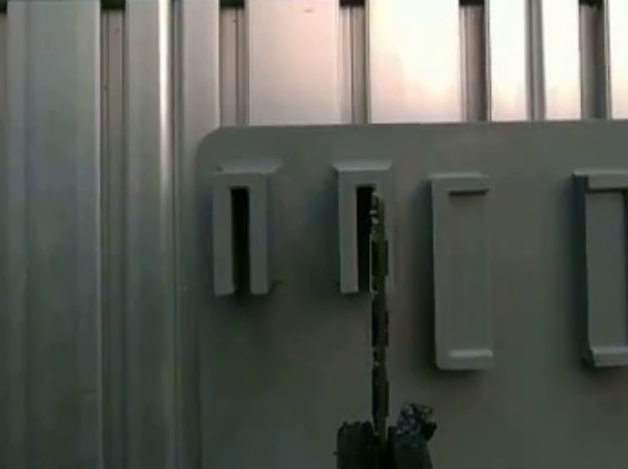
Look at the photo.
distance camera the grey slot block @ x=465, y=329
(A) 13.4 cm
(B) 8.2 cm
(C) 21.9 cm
C
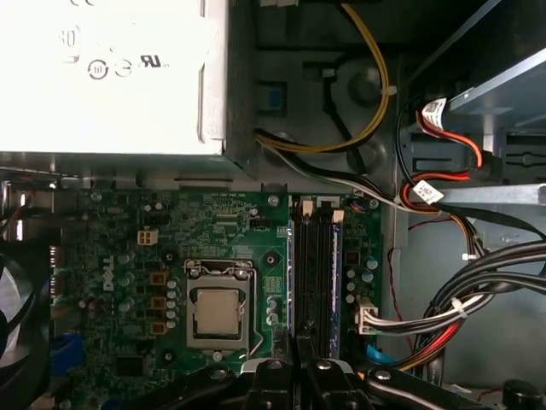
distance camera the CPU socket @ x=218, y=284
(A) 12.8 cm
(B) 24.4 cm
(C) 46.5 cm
B
